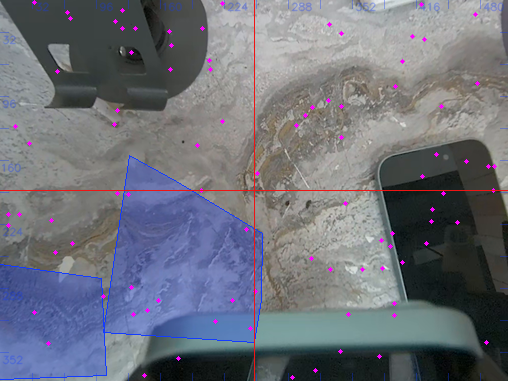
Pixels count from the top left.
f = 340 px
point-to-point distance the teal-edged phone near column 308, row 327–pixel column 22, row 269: 194 millimeters.
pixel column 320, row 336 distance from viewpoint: 73 millimeters.
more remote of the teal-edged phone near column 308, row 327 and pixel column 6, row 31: Pixel column 6, row 31.
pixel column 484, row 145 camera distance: 182 millimeters.
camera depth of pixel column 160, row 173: 211 millimeters.
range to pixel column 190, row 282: 203 millimeters.
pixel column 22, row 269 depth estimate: 213 millimeters.
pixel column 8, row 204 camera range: 218 millimeters.
